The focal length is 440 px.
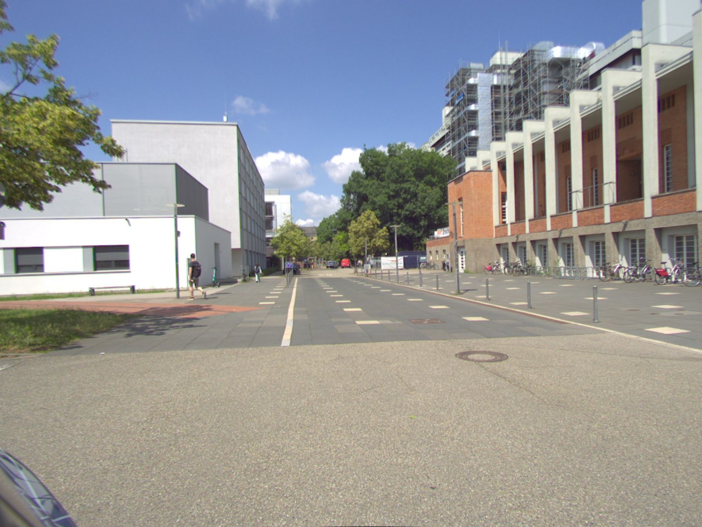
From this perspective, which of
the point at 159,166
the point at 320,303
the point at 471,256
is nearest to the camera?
the point at 320,303

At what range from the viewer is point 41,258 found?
2699 centimetres

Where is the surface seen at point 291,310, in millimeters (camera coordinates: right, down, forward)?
(-1850, 1442, 14005)

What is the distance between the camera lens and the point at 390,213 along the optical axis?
221 ft

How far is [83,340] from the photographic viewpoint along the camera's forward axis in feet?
28.9

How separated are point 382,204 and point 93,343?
192 feet

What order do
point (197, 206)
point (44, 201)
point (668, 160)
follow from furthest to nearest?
point (197, 206), point (668, 160), point (44, 201)

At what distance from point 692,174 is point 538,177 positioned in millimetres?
14428

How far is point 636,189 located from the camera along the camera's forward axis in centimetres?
2701

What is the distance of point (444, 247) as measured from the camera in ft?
179

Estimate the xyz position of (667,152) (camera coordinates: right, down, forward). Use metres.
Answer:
(17.40, -5.94, 23.18)

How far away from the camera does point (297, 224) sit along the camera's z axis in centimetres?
4827

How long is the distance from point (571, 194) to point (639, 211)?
32.5 ft

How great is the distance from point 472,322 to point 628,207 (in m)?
17.3

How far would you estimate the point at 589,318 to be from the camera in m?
10.5

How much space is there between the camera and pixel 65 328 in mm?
10575

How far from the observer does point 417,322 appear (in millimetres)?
10782

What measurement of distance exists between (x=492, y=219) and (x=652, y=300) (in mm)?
25915

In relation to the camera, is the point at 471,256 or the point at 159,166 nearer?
the point at 159,166

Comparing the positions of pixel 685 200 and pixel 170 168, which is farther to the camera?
pixel 170 168

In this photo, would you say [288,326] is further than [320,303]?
No

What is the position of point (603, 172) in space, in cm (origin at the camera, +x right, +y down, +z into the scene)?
(1653, -579, 2781)

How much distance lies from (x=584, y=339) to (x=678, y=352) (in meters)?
1.62
